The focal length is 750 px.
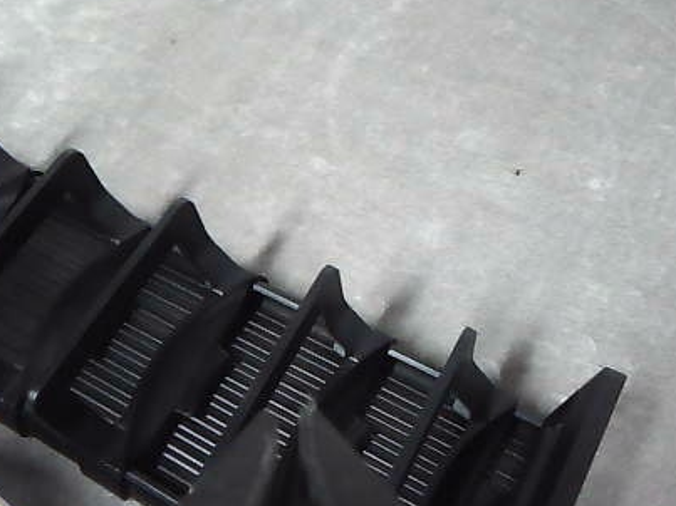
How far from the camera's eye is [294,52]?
45.6 centimetres

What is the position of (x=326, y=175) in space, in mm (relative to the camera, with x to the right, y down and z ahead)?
(-6, -42, 410)

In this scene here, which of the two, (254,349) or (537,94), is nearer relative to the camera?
(254,349)

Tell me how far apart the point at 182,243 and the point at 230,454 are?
0.232 meters

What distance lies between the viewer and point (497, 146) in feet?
1.356

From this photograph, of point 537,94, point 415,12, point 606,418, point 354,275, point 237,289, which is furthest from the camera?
point 415,12

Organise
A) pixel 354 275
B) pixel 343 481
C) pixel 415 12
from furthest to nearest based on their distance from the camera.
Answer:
pixel 415 12 > pixel 354 275 > pixel 343 481

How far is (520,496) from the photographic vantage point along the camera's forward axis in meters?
0.279

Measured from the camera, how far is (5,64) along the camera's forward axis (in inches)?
18.20

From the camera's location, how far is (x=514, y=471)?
31.3 cm

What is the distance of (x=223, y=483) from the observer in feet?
0.308

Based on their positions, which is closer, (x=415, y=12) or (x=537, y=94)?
(x=537, y=94)

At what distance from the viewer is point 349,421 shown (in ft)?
1.085

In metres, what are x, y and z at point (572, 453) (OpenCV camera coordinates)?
(0.077, 0.066, 0.257)

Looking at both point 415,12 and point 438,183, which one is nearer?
point 438,183

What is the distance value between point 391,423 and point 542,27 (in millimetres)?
257

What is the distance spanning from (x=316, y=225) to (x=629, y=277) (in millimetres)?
154

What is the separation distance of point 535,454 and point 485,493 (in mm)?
32

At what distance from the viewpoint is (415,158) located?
16.26 inches

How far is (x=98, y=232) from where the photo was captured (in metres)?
0.349

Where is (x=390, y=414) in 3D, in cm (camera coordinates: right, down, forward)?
(2.3, 7.2, 33.7)

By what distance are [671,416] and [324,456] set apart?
0.281 meters

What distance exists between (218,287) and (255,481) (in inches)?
10.19
